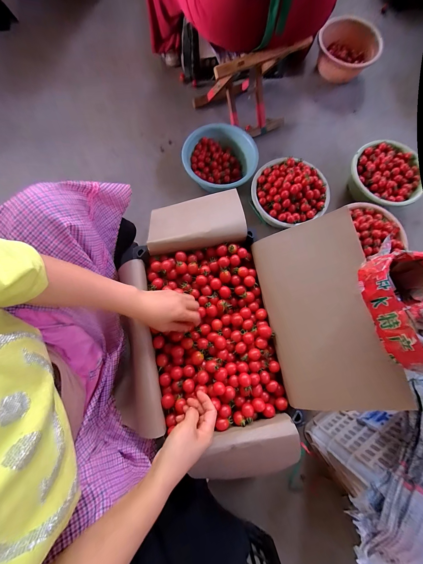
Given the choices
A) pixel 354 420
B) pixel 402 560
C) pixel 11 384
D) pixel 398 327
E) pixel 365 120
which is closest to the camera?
pixel 11 384

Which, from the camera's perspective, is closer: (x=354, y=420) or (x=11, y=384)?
(x=11, y=384)

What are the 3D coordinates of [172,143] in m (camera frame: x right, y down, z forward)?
(-0.156, -0.552, 0.895)

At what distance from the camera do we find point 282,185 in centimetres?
72.2

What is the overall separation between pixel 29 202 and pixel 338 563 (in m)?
1.09

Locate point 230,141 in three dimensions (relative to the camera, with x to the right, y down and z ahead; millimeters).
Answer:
(69, -523, 833)

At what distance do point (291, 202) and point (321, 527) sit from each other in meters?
0.94

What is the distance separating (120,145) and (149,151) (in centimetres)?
13.6

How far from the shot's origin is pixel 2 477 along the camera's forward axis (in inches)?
7.85

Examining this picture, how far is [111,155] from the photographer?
3.087ft

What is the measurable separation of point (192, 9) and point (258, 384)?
38.67 inches

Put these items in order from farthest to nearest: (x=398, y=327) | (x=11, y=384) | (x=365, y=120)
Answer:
(x=365, y=120), (x=398, y=327), (x=11, y=384)

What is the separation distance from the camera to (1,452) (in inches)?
8.11

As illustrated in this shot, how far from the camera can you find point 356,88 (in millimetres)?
987

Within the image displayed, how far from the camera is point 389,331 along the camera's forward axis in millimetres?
285

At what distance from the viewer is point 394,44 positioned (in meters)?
1.04

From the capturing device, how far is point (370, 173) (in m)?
0.78

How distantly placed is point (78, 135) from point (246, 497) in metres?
1.46

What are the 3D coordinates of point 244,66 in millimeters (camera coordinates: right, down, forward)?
(92, -613, 640)

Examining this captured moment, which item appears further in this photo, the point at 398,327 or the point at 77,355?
the point at 77,355

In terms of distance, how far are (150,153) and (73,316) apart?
769 mm

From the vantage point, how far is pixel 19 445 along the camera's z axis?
225 millimetres

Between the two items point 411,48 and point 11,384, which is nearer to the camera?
point 11,384
